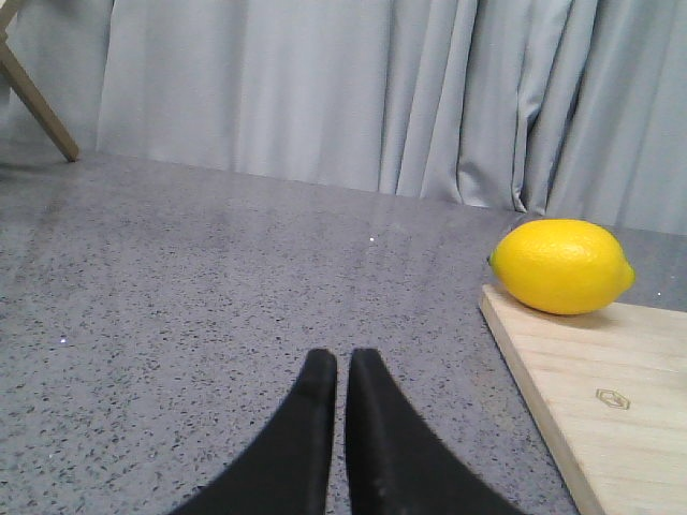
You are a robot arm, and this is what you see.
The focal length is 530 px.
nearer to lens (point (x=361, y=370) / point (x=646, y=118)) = point (x=361, y=370)
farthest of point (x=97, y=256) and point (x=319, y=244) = point (x=319, y=244)
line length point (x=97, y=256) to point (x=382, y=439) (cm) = 37
